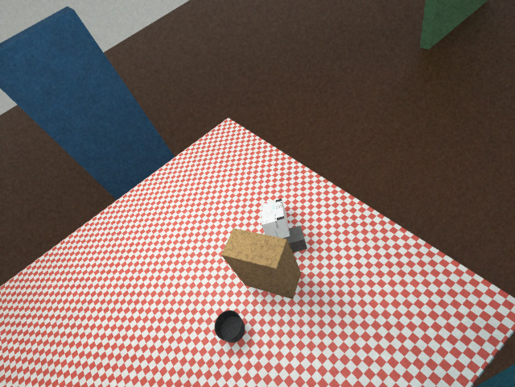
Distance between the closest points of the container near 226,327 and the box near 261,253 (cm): 6.7 cm
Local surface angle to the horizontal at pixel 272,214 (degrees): 31 deg
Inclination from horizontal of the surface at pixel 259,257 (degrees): 0 deg
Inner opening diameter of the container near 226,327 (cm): 5.6 cm
